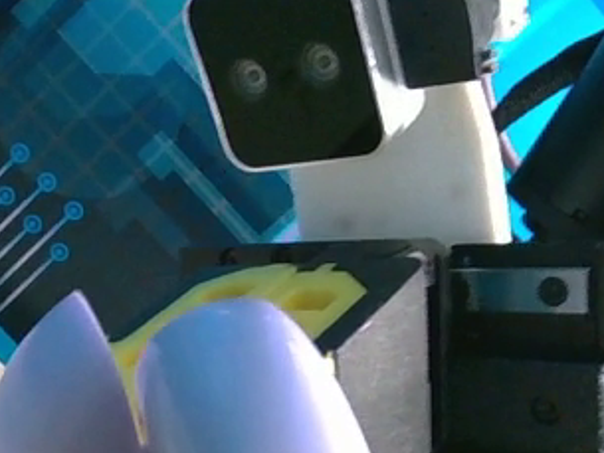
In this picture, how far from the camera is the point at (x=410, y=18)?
around 15.9cm
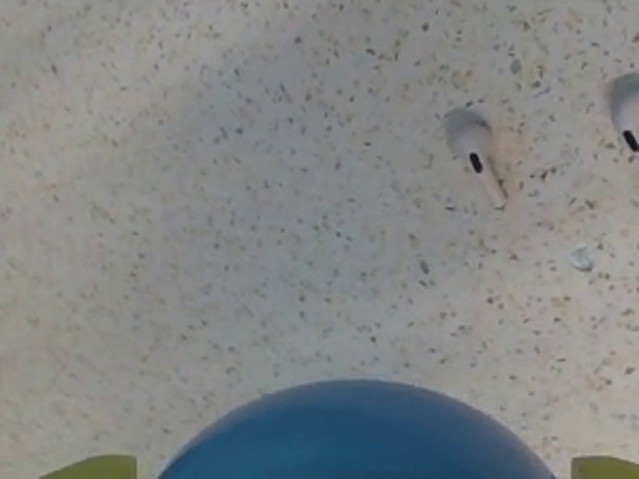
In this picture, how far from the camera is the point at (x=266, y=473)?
around 7.4cm
